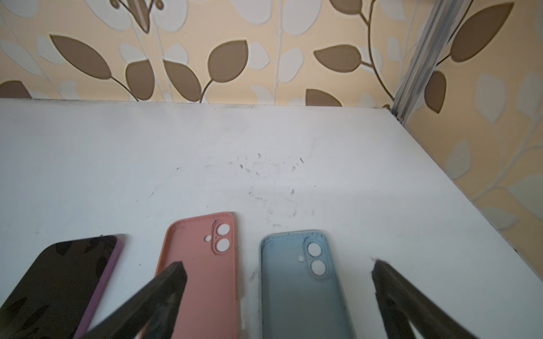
Checking: how far is the phone located at [59, 279] from my camera right now? Give it in inches. Digits only.
6.9
Determine whether the spot at [62, 52] or the soft purple case located at [104, 279] is closer to the camera.
soft purple case located at [104, 279]
Relative to the spot at [475, 299], how far back does the spot at [250, 172] sit? Give it in inches. Digits only.
4.7
